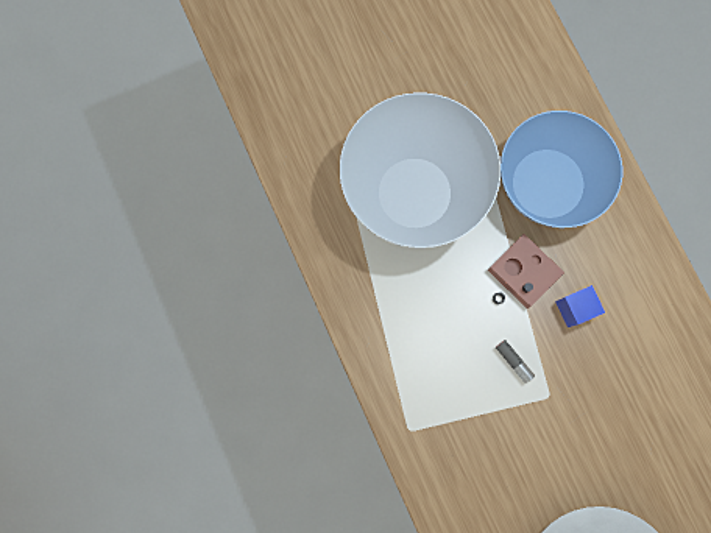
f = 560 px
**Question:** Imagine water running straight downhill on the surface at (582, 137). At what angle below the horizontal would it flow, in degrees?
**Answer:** 63

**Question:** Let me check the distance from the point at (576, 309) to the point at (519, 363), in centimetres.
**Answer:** 10.6

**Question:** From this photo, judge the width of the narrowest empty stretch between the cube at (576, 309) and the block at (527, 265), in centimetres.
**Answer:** 2.1

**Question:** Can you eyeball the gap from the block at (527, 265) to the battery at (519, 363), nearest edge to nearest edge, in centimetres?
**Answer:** 5.7

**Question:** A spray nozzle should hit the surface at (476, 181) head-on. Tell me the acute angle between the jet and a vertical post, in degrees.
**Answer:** 59

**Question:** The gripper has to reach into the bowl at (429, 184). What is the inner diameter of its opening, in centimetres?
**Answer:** 20.9

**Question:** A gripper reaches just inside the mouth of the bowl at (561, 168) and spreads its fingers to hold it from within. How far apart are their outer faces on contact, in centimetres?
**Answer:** 16.3

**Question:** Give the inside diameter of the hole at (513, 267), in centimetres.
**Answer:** 2.5

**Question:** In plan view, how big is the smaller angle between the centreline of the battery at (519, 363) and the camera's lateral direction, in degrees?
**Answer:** 51

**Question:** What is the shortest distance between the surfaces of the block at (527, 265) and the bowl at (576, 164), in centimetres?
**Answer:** 2.3

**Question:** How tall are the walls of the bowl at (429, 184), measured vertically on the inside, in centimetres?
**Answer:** 9.4

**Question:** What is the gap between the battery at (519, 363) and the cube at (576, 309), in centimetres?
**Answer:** 8.3

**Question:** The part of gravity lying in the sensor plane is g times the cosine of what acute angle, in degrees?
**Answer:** 78

